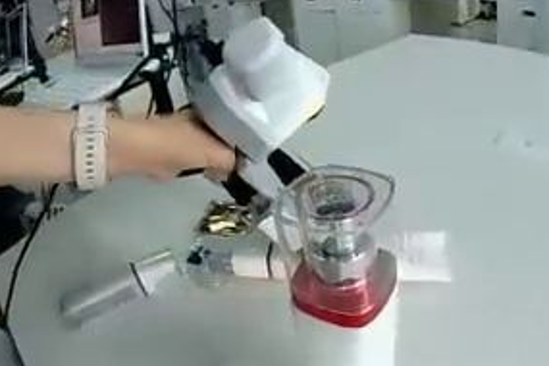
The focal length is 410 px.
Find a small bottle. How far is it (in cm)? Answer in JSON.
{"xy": [341, 276], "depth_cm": 14.7}
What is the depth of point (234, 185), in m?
0.279
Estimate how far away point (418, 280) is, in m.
0.320
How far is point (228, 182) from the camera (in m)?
0.279
